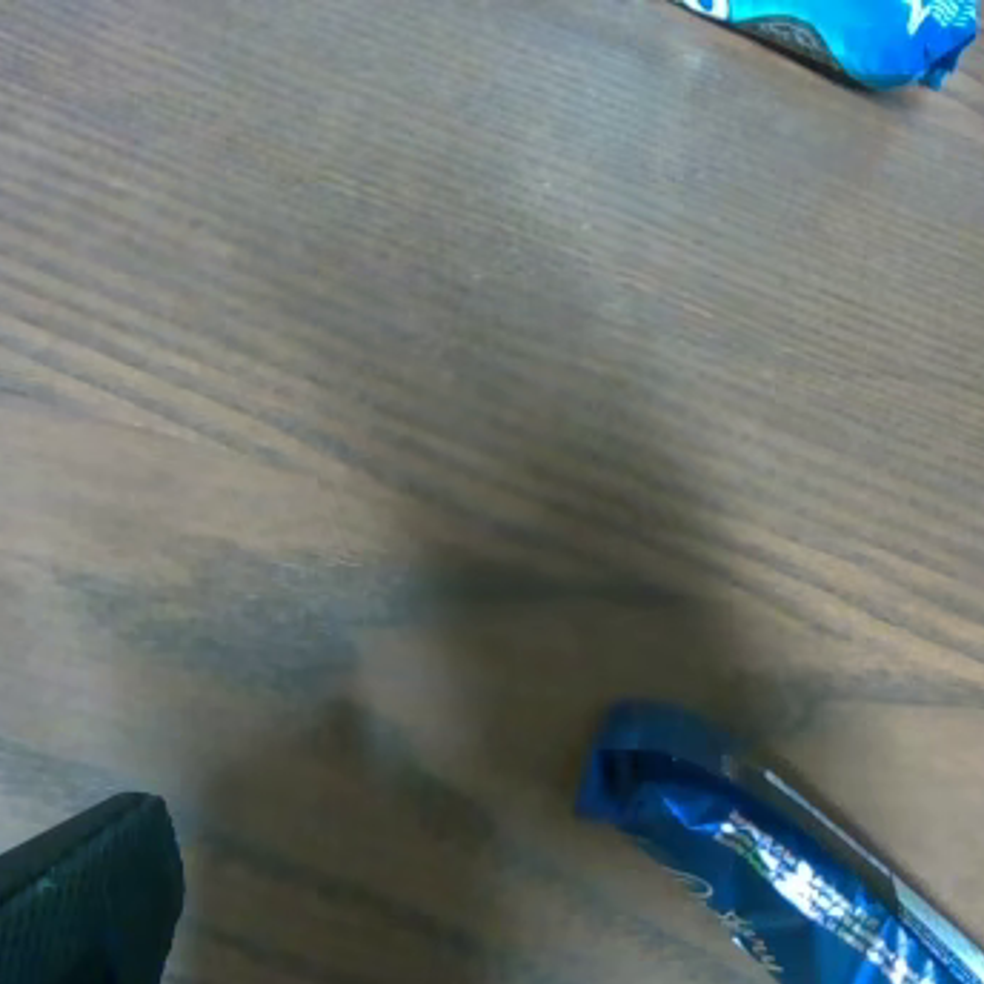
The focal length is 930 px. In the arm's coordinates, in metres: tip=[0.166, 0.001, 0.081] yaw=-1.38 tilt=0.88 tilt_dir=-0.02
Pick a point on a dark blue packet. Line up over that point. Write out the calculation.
Dark blue packet: pixel (790, 902)
Going straight down, the gripper lands at: (473, 873)
Gap right in the image ≈ 0.057 m
Gap up in the image ≈ -0.005 m
Image right, in the arm's axes = (cos(yaw), sin(yaw)) = (cos(-1.38), sin(-1.38)) = (0.190, -0.982)
Image up, in the arm's axes = (-sin(yaw), cos(yaw)) = (0.982, 0.190)
Move = gap right × image right + gap up × image up = 0.057 × (0.190, -0.982) + (-0.005) × (0.982, 0.190) = (0.006, -0.057) m
Goal = tip + move = (0.166, 0.001) + (0.006, -0.057) = (0.172, -0.056) m
Distance to move = √(0.006² + (-0.057)²) = 0.057 m
Lined up before moving (within 0.02 m)? 0.057 ≥ 0.02, so no
